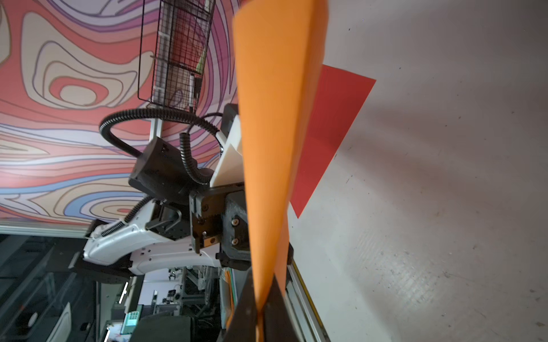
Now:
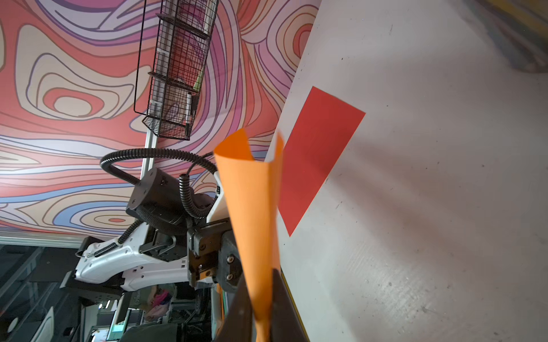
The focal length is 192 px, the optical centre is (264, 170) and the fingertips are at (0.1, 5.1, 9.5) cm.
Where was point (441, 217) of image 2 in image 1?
[465, 174]
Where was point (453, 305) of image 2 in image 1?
[480, 266]
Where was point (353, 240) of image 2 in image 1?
[366, 213]
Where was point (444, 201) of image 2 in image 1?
[468, 157]
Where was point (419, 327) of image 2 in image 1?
[441, 294]
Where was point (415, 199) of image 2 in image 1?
[434, 159]
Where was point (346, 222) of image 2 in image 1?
[358, 194]
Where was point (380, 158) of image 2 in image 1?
[394, 123]
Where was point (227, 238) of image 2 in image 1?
[231, 198]
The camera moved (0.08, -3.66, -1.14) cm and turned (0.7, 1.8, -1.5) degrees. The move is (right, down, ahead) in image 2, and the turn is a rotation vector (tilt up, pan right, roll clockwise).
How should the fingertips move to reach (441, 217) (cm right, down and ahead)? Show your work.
In image 1: (465, 174)
Lens distortion: small, but non-square pixels can throw off triangulation
Depth by eye ≈ 21.0 cm
Right of the camera ≈ 19.5 cm
Down from the camera ≈ 4.8 cm
From the fingertips = (right, down, depth) − fingertips = (19.5, 4.8, 21.0) − (0.1, 5.1, 9.5) = (19.4, -0.3, 11.5) cm
Would closing now pinch that exact spot? no
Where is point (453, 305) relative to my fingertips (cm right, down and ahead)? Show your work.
In image 1: (480, 266)
Lens distortion: small, but non-square pixels can throw off triangulation
Depth by eye ≈ 18.8 cm
Right of the camera ≈ 18.6 cm
Down from the camera ≈ 12.4 cm
From the fingertips = (right, down, depth) − fingertips = (18.6, 12.4, 18.8) − (0.1, 5.1, 9.5) = (18.5, 7.3, 9.3) cm
Would closing now pinch that exact spot? no
